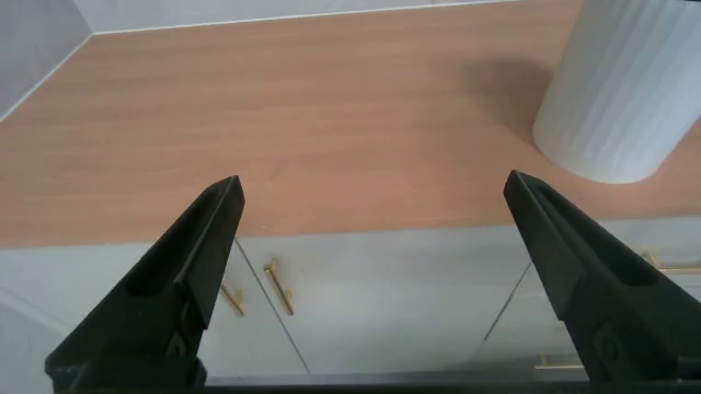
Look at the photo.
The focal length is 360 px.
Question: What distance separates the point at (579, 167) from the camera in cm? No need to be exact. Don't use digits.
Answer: forty-four centimetres

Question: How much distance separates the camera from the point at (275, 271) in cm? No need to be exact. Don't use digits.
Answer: forty-nine centimetres

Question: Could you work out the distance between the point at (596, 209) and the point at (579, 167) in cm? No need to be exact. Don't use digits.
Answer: six centimetres

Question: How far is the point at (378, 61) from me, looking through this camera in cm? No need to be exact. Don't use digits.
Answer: sixty-eight centimetres

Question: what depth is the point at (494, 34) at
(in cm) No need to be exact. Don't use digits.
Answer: seventy-two centimetres

